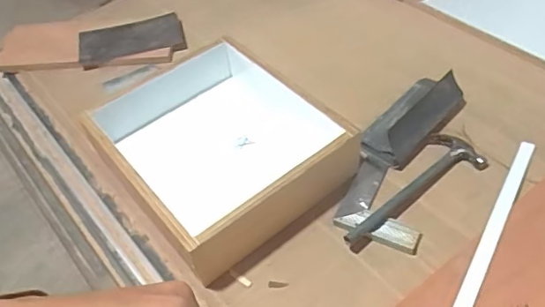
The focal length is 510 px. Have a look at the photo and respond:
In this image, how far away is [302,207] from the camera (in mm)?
870

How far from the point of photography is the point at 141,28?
4.270ft

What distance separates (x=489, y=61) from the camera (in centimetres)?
111.4

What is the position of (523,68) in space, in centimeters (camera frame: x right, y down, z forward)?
(54.3, -18.4, 110.1)

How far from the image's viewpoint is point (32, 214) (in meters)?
1.91

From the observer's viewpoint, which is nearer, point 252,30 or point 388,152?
point 388,152

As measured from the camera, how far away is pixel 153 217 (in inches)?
35.35

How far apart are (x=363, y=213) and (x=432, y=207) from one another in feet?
0.40

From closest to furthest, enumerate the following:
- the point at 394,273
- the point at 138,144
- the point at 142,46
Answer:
the point at 394,273 < the point at 138,144 < the point at 142,46

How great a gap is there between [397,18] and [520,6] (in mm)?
302

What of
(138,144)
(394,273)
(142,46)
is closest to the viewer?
(394,273)

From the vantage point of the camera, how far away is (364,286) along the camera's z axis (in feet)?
2.58

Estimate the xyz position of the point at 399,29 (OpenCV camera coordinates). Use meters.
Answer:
(0.300, -0.294, 1.206)

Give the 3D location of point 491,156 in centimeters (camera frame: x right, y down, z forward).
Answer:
(40.6, 0.6, 94.3)

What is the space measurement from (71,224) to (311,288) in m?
0.55

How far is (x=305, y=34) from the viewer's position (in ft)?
3.98

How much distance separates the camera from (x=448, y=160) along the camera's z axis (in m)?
0.93

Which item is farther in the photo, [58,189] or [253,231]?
[58,189]

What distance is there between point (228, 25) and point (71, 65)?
39.8 centimetres

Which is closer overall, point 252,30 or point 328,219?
point 328,219

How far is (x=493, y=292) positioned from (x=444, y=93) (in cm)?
39.8

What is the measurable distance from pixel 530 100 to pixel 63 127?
97.1 centimetres

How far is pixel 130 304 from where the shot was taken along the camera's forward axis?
0.26 metres
